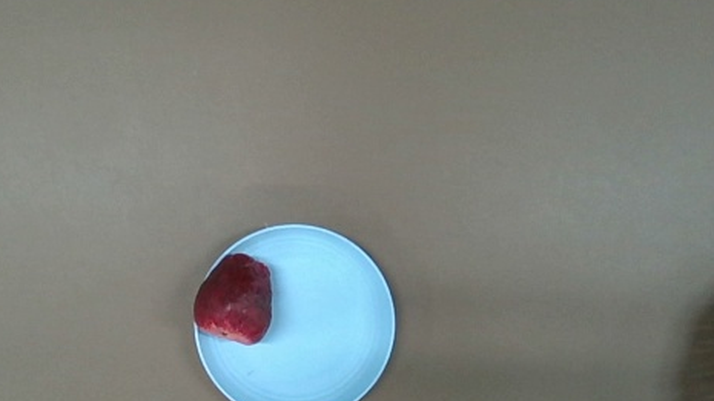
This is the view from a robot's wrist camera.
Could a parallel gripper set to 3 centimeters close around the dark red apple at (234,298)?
no
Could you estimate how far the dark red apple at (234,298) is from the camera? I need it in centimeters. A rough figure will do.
approximately 54 centimeters
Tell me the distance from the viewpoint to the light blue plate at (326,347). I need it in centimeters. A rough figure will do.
approximately 61 centimeters
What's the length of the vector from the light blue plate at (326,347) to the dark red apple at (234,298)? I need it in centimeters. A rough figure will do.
approximately 12 centimeters
